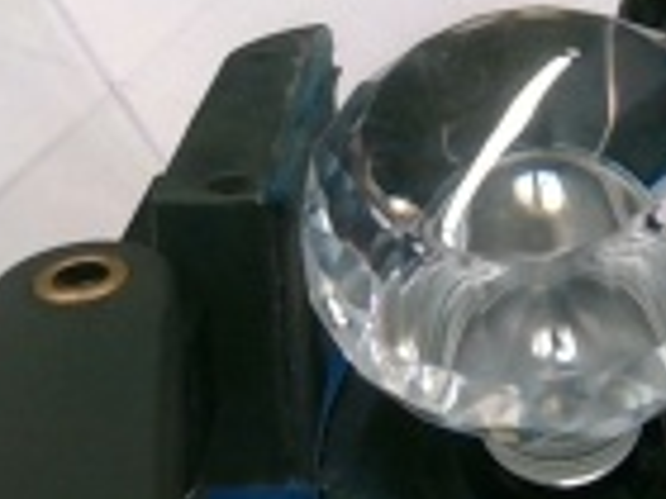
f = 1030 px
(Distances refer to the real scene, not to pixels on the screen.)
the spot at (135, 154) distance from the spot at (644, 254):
20.2 centimetres
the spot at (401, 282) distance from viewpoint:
8.6 centimetres
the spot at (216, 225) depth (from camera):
8.3 centimetres
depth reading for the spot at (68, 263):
8.3 centimetres
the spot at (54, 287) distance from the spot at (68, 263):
0.2 centimetres
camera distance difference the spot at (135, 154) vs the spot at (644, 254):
18.5 centimetres
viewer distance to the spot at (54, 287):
8.1 centimetres
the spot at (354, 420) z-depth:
11.1 centimetres
